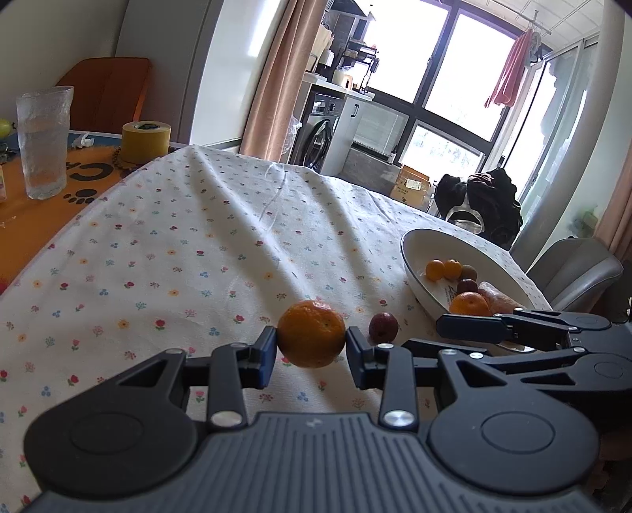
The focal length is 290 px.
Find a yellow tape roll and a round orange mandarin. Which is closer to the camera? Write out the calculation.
Yellow tape roll: at (145, 142), depth ~ 34.9 cm
Round orange mandarin: at (311, 334), depth ~ 14.4 cm
Comparison: 14.4 < 34.9
Closer to the camera: round orange mandarin
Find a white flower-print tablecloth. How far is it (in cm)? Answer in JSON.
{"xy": [190, 245], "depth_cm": 25.0}
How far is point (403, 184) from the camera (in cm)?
238.4
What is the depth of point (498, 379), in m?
0.069
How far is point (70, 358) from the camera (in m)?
0.128
